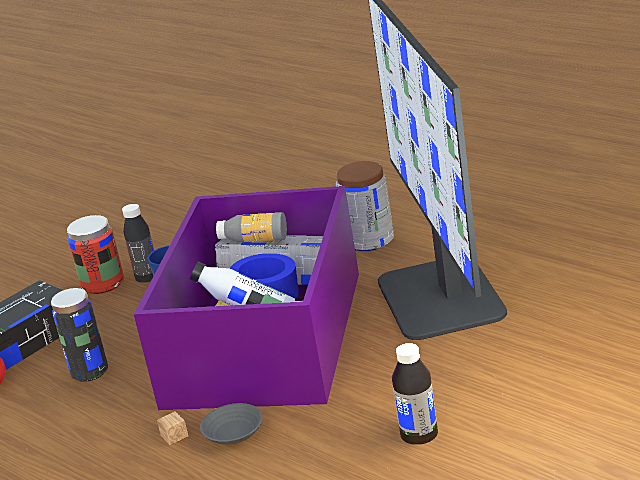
**Question:** How far are the bottle at (414, 397) and the jar at (367, 204) from each other? I need it in metres. A rough figure will do.
**Answer:** It comes to 0.6m.

**Question:** Which has the larger distance to the camera, the bottle at (414, 397) or the jar at (367, 204)?
**Answer:** The jar is further away.

**Question:** How far is the bowl at (231, 423) located from pixel (205, 356)? I need it in metres. A rough figure will do.
**Answer:** About 0.1m.

**Question:** Guess how far the bowl at (231, 423) is from the lens. I need it in metres. A rough figure will do.
**Answer:** Close to 1.8m.

**Question:** the depth at pixel (291, 421)? I need it in metres. A rough figure will do.
**Answer:** 1.8m or so.

**Question:** Please tell me whether pixel (241, 322) or pixel (472, 157) is farther from the camera.
**Answer:** Pixel (472, 157), by depth.

**Question:** Guess how far pixel (205, 356) is from the lens. I need it in metres. A rough figure will do.
**Answer:** Maybe 1.8m.

**Question:** Estimate the camera's range to pixel (583, 114). I need it in metres. A rough figure will do.
**Answer:** I'd say 2.6m.

